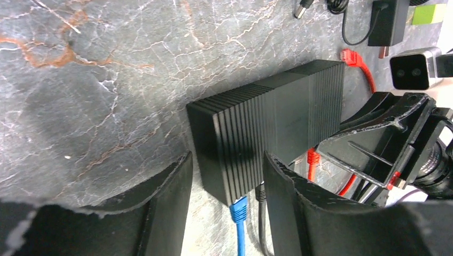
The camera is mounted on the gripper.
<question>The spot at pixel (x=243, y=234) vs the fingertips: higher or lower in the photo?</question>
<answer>In the photo, the spot at pixel (x=243, y=234) appears lower than the fingertips.</answer>
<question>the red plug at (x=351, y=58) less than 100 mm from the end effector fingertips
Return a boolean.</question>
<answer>False</answer>
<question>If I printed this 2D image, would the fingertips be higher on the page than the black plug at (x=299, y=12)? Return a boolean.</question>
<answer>False.</answer>
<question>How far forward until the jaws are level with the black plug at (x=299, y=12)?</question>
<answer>To be level with the black plug at (x=299, y=12), the gripper must still advance 104 mm.</answer>
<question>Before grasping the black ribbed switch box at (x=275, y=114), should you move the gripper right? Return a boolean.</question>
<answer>True</answer>
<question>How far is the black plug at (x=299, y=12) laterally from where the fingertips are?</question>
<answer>To line the gripper up with the black plug at (x=299, y=12), it needs to move 57 mm right.</answer>
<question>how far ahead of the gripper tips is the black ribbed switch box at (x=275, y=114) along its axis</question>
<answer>Along the tool axis, the black ribbed switch box at (x=275, y=114) sits beyond the tool tip by 28 mm.</answer>
